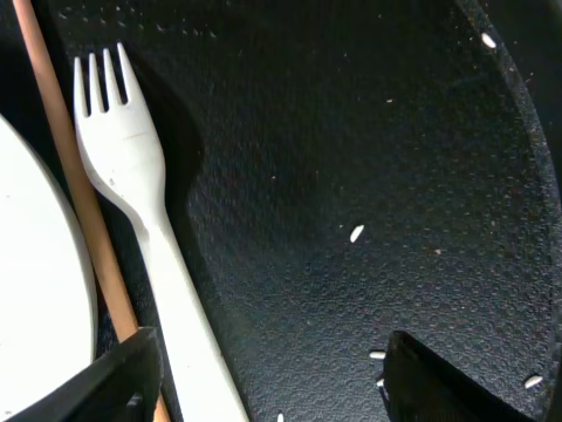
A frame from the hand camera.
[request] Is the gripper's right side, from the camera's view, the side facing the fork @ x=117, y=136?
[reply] no
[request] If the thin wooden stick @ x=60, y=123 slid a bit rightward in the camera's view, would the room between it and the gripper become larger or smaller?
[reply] smaller
